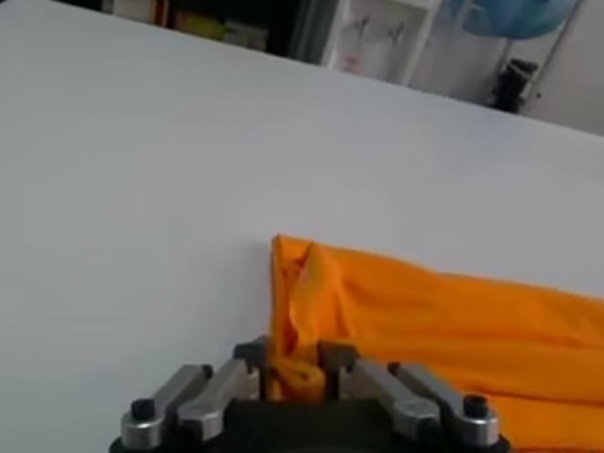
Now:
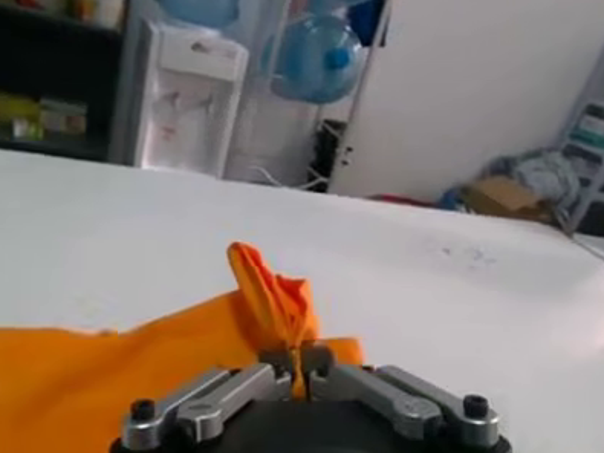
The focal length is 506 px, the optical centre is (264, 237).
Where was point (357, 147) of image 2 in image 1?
[545, 94]
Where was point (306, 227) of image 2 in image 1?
[572, 160]
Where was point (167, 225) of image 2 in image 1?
[440, 141]
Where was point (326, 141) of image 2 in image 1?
[510, 84]
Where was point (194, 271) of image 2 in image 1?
[486, 187]
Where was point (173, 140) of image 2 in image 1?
[354, 70]
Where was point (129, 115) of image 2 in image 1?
[310, 42]
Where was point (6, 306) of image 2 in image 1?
[339, 194]
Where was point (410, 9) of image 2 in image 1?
out of view
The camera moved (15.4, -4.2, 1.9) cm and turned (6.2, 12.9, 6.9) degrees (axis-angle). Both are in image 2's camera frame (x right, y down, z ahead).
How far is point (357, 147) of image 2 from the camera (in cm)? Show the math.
Match in image 1: (545, 94)
Lens distortion: small
Corrected for the turn = (545, 94) rotated by (-6.2, -12.9, -6.9) degrees = (392, 139)
Parallax in x = 392 − 357 = 35 px
Pixels from centre = 392 − 264 = 128 px
Depth = (focal length × move right − pixels from centre × move ahead) / parallax = (506 × 15.4 − 128 × 1.9) / 35 = (7792.4 − 243.2) / 35 = 7549.2 / 35 = 215.7 cm
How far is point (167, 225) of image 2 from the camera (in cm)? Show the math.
Match in image 1: (440, 141)
Lens distortion: small
Corrected for the turn = (440, 141) rotated by (-6.2, -12.9, -6.9) degrees = (310, 188)
Parallax in x = 310 − 167 = 143 px
Pixels from centre = 310 − 264 = 46 px
Depth = (focal length × move right − pixels from centre × move ahead) / parallax = (506 × 15.4 − 46 × 1.9) / 143 = (7792.4 − 87.4) / 143 = 7705 / 143 = 53.9 cm
